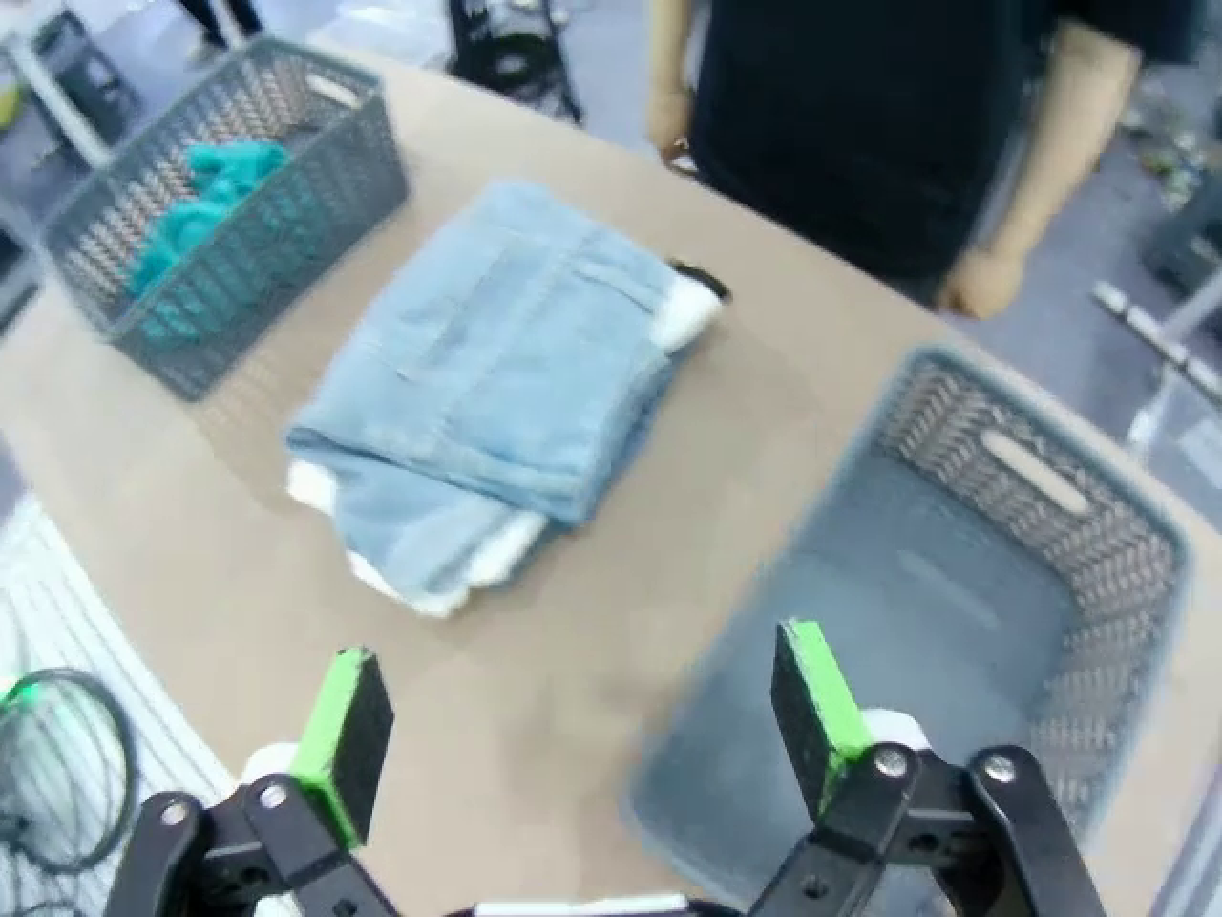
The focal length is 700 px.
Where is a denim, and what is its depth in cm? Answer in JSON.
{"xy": [493, 386], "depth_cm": 41.0}
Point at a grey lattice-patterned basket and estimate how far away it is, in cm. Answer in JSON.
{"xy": [281, 94], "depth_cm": 58.3}
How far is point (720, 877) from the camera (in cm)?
27.2
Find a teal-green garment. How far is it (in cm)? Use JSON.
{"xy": [226, 172], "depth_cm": 46.7}
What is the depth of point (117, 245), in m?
0.53
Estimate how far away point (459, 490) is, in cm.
39.1
